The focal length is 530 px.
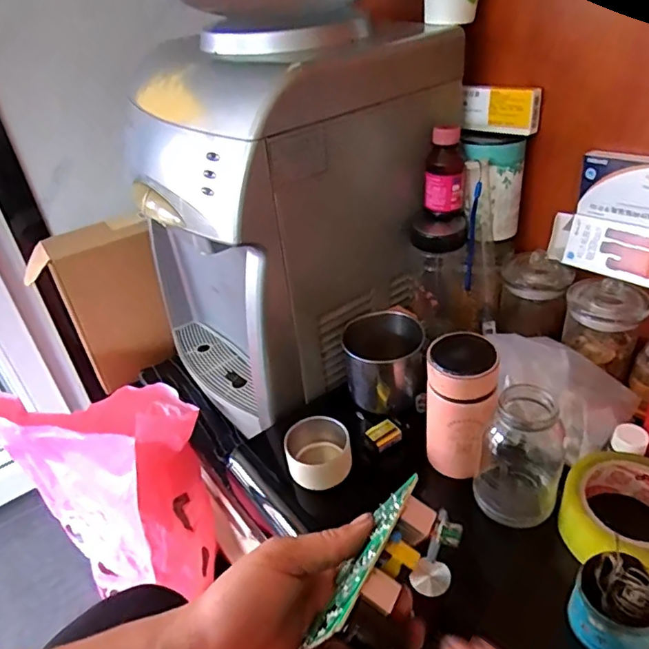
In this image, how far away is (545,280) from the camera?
0.60 metres

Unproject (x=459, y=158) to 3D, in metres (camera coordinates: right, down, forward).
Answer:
(0.147, -0.181, 0.575)

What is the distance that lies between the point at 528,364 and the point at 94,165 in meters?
0.75

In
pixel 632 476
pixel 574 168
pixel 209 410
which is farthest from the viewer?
pixel 209 410

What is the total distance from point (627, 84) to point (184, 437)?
0.63m

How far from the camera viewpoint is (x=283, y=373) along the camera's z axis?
0.61 metres

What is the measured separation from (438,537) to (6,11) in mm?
868

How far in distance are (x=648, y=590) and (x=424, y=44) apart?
1.677 feet

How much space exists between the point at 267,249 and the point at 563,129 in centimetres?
34.5

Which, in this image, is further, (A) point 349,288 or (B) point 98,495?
(B) point 98,495

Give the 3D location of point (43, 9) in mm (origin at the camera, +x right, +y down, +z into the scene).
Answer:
(-421, -473, 792)

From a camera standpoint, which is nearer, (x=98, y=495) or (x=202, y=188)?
(x=202, y=188)

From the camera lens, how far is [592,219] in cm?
54.4

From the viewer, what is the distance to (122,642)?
0.968ft

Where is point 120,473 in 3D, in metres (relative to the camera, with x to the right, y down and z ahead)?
(-0.251, 0.183, 0.648)

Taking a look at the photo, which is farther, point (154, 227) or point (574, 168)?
point (154, 227)

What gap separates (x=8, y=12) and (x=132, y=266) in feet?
1.27

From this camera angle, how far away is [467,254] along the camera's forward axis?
2.000ft

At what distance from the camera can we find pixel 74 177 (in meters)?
0.87

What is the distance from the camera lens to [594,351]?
1.857 ft

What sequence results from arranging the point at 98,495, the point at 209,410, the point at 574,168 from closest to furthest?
1. the point at 574,168
2. the point at 98,495
3. the point at 209,410

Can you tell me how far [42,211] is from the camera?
0.85 m

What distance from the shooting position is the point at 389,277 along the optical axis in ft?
2.11
